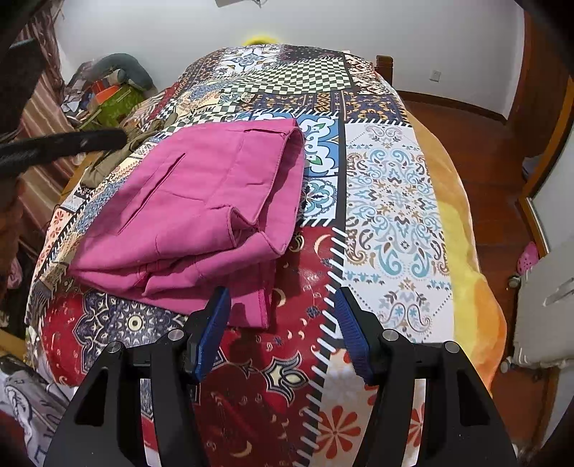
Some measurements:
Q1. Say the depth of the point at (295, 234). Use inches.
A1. It's roughly 7 in from the lens.

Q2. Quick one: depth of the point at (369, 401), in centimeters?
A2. The camera is 11 cm from the point at (369, 401).

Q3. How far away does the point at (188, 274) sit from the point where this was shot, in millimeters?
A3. About 118 mm from the camera.

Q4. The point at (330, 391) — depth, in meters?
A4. 0.12 m.

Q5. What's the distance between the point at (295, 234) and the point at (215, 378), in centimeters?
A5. Roughly 13 cm in a straight line.

